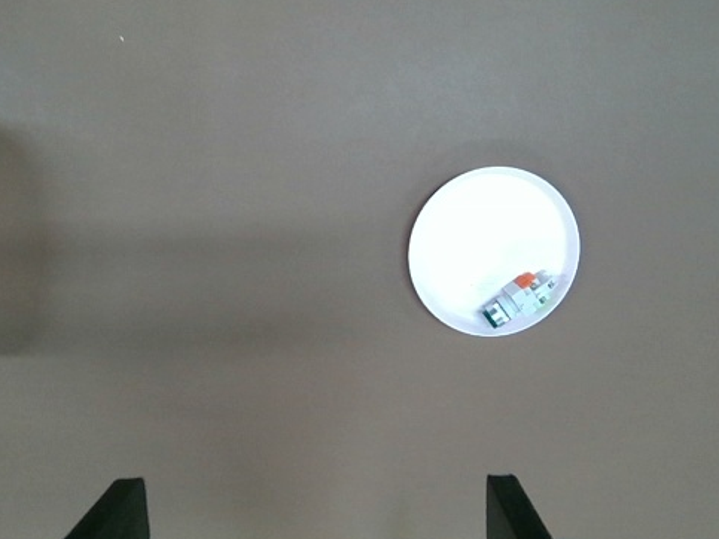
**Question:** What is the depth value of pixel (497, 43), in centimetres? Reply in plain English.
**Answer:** Pixel (497, 43) has a depth from the camera of 59.5cm.

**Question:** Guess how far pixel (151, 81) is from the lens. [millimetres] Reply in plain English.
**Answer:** Measured from the camera, pixel (151, 81) is 590mm away.

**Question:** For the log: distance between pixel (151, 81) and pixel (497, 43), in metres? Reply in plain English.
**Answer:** The estimated distance from pixel (497, 43) to pixel (151, 81) is 0.359m.

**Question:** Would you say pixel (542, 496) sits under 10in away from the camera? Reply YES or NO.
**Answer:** NO

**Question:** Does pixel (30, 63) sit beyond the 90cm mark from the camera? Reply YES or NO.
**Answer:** NO

